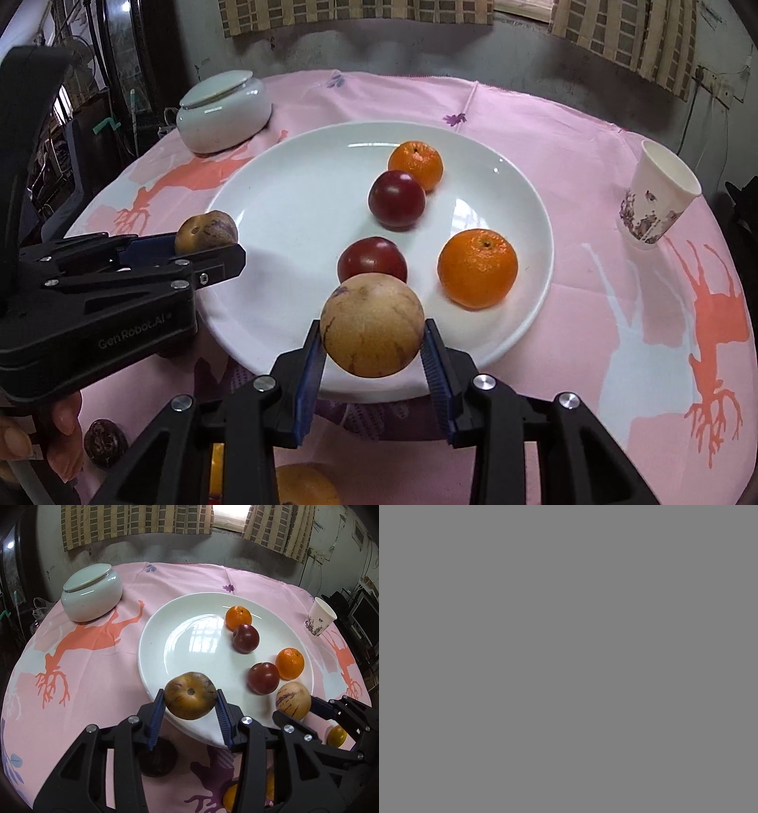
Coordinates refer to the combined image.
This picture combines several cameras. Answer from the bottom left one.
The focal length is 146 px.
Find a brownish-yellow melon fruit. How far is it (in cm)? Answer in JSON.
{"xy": [190, 698], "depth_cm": 9.9}
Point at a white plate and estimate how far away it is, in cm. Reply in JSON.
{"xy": [151, 638], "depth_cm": 18.3}
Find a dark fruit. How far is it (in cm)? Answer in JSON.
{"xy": [157, 759], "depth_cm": 10.6}
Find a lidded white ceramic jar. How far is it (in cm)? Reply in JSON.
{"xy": [91, 593], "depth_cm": 19.3}
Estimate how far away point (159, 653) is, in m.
0.18
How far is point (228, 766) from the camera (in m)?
0.12
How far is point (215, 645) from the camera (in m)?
0.21
